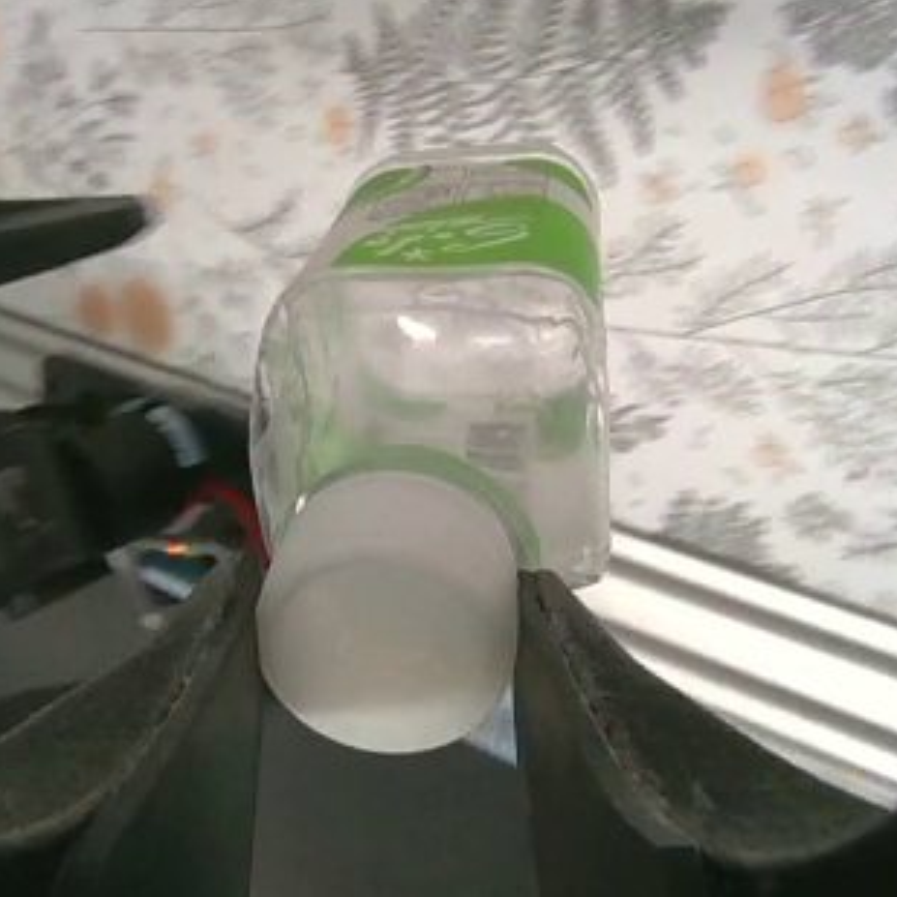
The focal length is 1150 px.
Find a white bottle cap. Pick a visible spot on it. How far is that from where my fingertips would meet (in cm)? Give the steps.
Where the fingertips would meet: at (392, 587), depth ≈ 14.9 cm
White bottle cap: at (390, 587), depth ≈ 13.3 cm
Ahead = object depth - fingertip depth = 13.3 - 14.9 = -1.6 cm
Right of the fingertips ≈ 0.0 cm
Down from the fingertips ≈ -0.2 cm
Straight-line distance = √(ahead² + right² + down²) = √((-1.6)² + 0.0² + (-0.2)²) = 1.6 cm
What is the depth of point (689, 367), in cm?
40.6
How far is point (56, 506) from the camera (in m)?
0.492
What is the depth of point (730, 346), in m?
0.394
